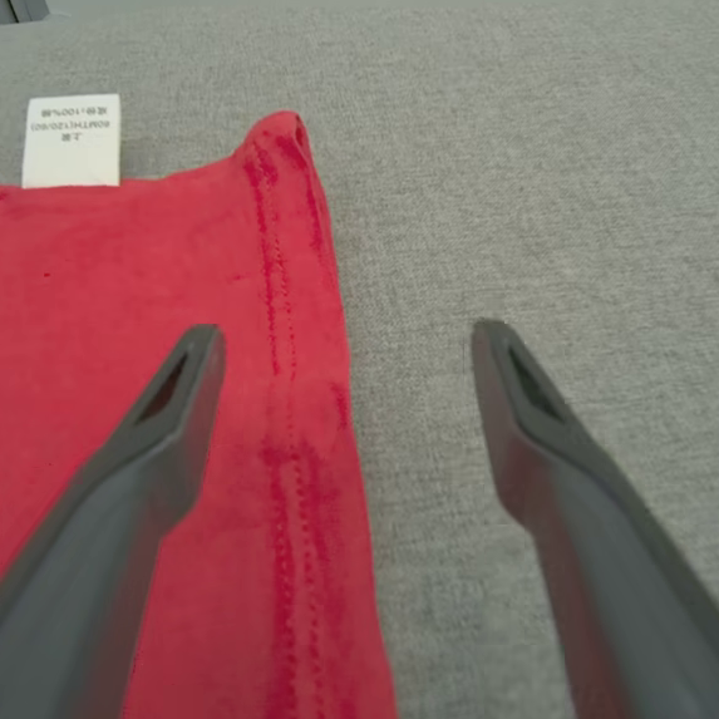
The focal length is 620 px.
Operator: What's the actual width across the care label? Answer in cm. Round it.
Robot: 3 centimeters
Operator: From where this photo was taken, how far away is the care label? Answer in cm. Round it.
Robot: 18 centimeters
